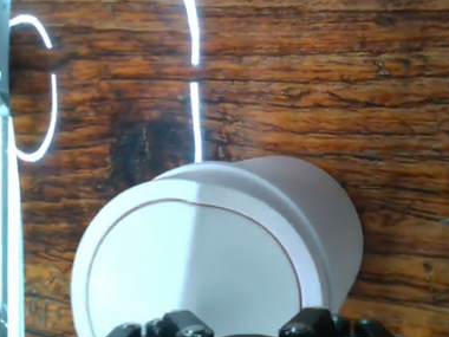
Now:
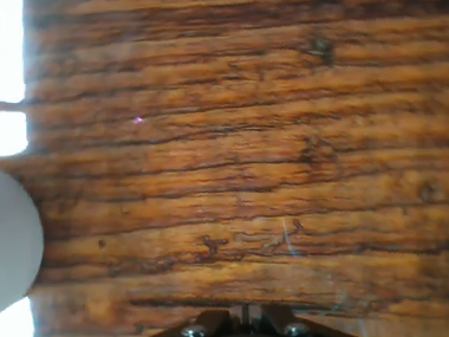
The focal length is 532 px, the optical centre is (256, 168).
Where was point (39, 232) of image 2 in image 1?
[361, 241]
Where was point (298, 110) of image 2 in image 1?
out of view
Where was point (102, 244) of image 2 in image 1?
[428, 267]
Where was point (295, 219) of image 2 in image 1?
out of view
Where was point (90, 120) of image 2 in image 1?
[433, 129]
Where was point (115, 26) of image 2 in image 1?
out of view
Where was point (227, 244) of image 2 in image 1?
out of view
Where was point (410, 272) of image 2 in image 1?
out of view
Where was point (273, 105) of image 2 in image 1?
out of view
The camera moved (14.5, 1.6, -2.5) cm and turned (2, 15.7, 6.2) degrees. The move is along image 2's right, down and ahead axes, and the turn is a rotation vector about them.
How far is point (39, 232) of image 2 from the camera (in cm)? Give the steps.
In image 1: (361, 241)
Lens distortion: small
Without the rotation = (361, 241) rotated by (-2, -15.7, -6.2) degrees = (222, 255)
Shift in x = 222 - 39 = 183 px
Pixels from centre = 222 - 256 = -34 px
Depth = (focal length · move right - pixels from centre · move ahead) / shift = (532 · 14.5 - (-34) · (-2.5)) / 183 = (7714 - 85) / 183 = 7629 / 183 = 41.7 cm
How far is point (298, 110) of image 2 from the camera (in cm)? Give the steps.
In image 1: out of view, so can't triangulate
Depth by eye ≈ 40.5 cm
